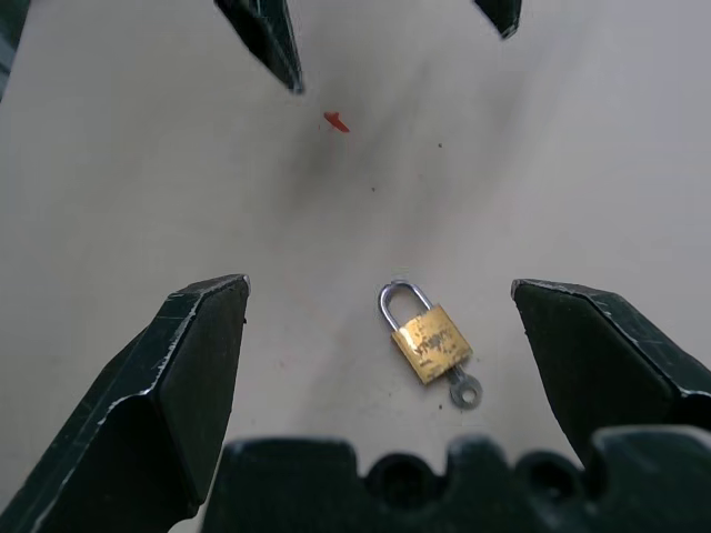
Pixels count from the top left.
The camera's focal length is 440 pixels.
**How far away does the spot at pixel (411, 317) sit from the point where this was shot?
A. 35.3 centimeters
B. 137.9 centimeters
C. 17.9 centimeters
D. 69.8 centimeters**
C. 17.9 centimeters

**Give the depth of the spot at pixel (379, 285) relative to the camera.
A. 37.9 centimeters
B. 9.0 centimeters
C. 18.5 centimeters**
C. 18.5 centimeters

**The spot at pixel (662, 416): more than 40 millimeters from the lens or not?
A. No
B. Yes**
B. Yes

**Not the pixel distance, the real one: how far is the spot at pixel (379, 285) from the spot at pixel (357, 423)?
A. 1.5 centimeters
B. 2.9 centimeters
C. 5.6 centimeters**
C. 5.6 centimeters

